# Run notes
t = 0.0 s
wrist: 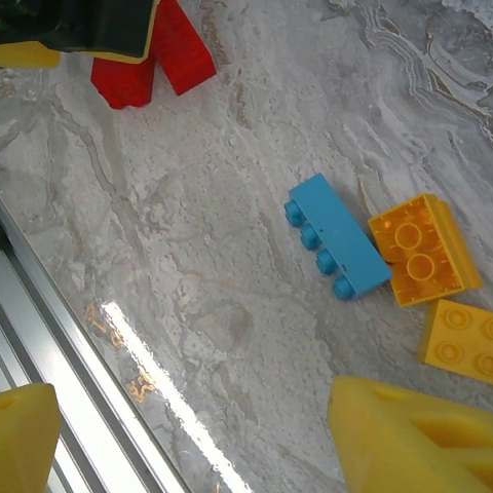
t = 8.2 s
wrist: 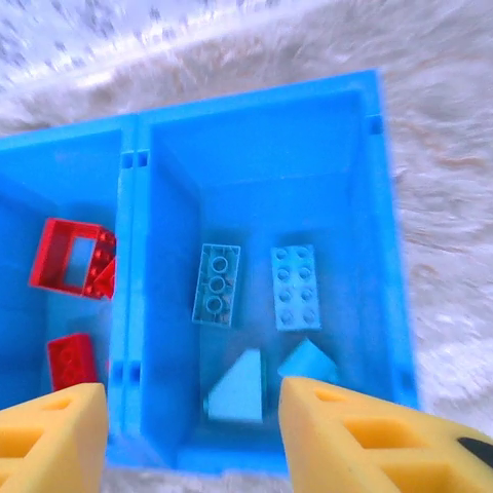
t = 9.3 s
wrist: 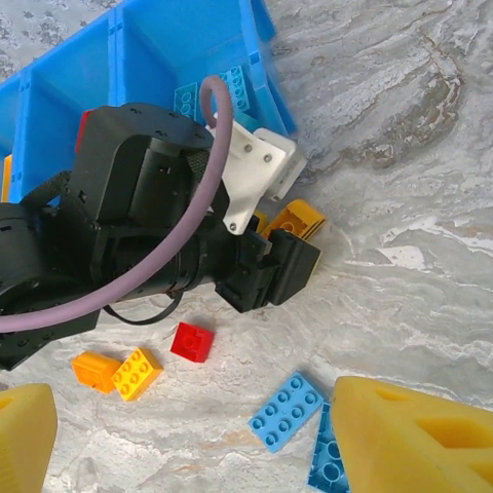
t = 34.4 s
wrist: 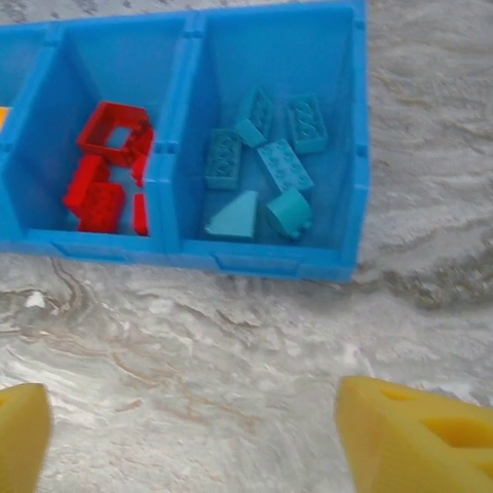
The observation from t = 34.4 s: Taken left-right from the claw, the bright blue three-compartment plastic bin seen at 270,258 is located 7 centimetres right.
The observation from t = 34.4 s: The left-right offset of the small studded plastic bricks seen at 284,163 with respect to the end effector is 10 centimetres right.
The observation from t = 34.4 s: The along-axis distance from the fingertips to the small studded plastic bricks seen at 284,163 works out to 32 centimetres.
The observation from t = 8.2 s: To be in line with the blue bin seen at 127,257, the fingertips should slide 4 centimetres left.
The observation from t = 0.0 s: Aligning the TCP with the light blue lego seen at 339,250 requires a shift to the right.
